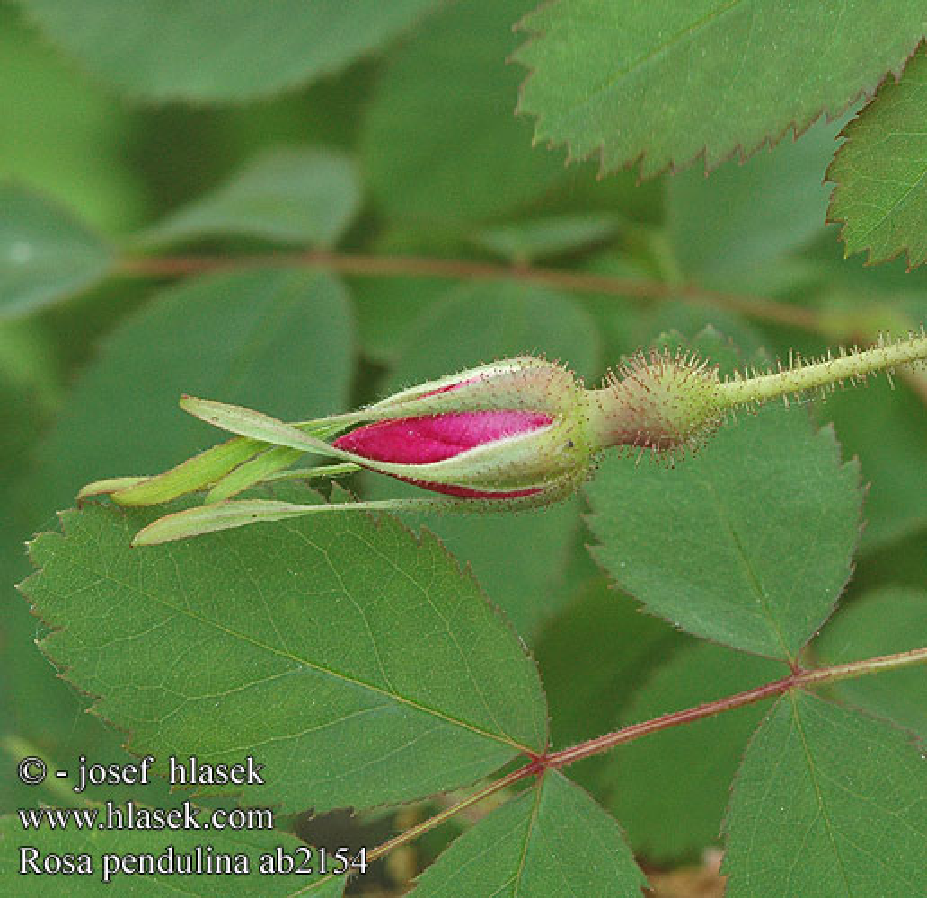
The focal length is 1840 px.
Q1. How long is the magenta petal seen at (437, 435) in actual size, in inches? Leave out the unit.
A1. 0.5

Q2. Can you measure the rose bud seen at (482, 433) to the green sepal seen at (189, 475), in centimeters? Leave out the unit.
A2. 1.9

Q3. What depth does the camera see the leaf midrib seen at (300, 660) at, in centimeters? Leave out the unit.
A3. 12.2

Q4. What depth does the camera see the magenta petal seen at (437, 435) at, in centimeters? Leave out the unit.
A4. 11.6

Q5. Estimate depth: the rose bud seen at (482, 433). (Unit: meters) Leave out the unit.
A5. 0.116

